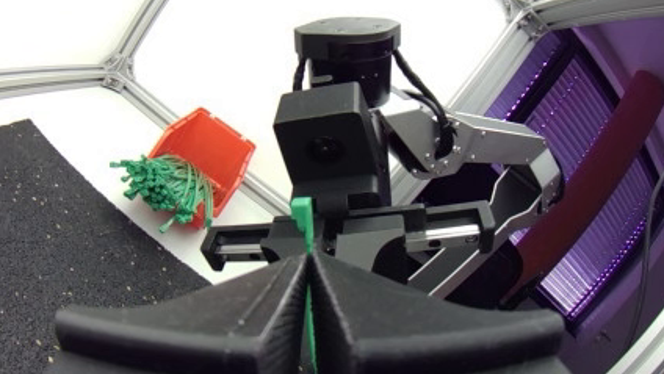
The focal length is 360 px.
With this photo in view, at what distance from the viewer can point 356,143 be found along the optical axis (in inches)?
6.61

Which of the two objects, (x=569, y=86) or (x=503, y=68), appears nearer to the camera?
(x=503, y=68)

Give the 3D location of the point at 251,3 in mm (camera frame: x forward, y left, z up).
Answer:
(711, 178, 413)

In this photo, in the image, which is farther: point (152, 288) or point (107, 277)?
point (152, 288)

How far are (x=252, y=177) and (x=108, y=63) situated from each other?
0.462 m

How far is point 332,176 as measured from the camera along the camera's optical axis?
184 millimetres

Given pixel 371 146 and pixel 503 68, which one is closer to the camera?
pixel 371 146

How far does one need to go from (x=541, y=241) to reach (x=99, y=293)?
95.47 inches

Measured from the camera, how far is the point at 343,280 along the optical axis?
77 mm

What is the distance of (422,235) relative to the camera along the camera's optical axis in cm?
17.8

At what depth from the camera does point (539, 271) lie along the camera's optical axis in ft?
6.625

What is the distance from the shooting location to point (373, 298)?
0.210 feet

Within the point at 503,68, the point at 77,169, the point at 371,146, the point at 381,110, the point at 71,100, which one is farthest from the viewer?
the point at 503,68

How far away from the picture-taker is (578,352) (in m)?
2.523

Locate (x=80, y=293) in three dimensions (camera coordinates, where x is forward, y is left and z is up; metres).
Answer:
(0.295, 0.262, -0.118)

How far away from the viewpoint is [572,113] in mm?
2423

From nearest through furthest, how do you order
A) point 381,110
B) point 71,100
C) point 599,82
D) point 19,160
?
point 381,110 < point 19,160 < point 71,100 < point 599,82

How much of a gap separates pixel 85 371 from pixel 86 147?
60.3 centimetres

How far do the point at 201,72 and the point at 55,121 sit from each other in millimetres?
371

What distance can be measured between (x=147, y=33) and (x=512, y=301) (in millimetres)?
2130

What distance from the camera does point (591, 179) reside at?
1958mm

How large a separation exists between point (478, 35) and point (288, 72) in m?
0.452

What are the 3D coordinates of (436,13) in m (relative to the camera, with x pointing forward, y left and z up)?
(0.712, -0.242, 0.388)
